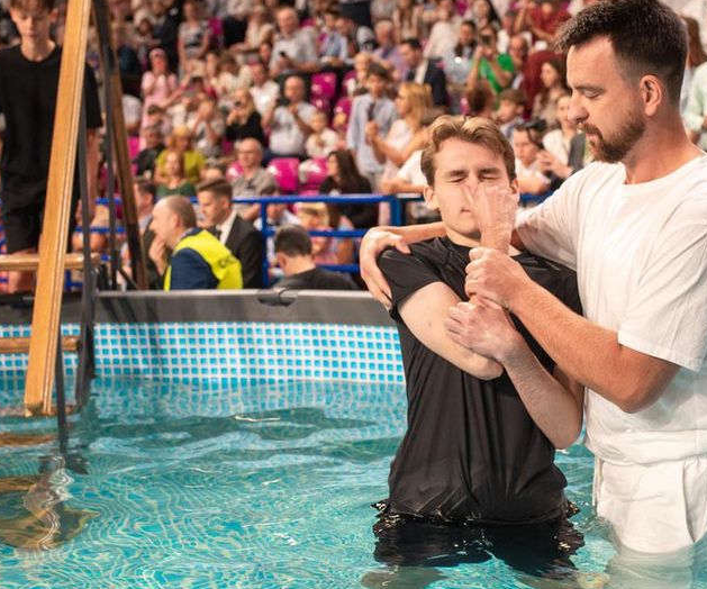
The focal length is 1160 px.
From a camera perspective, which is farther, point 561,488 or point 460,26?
point 460,26

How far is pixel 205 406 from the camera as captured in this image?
5.23m

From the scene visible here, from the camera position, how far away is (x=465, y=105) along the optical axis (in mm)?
8263

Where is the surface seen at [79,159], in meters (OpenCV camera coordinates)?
(-1.21, -0.60, 5.16)

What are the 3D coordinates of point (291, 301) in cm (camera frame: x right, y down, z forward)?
(-31, 4, 578)

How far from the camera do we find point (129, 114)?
1281cm

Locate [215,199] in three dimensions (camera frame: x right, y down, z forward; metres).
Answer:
(-0.82, -0.56, 6.90)

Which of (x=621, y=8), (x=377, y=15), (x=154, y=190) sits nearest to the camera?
(x=621, y=8)

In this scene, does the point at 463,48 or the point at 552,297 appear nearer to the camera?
the point at 552,297

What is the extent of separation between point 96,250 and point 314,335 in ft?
13.0

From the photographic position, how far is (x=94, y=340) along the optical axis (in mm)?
5991

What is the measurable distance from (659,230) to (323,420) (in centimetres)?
292

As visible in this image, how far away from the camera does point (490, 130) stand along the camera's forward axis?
7.74 ft

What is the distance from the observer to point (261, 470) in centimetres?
404

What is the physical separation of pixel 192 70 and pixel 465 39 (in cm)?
394

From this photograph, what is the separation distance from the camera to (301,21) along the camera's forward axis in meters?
13.3

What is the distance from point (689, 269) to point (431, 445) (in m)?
0.69

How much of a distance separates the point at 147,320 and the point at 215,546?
2.88 meters

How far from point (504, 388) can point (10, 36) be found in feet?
57.7

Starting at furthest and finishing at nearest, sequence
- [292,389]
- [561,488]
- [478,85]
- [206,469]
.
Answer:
[478,85] → [292,389] → [206,469] → [561,488]

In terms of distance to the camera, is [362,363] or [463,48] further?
[463,48]

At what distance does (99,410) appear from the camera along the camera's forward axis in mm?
5116

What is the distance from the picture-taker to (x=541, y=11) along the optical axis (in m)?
9.36
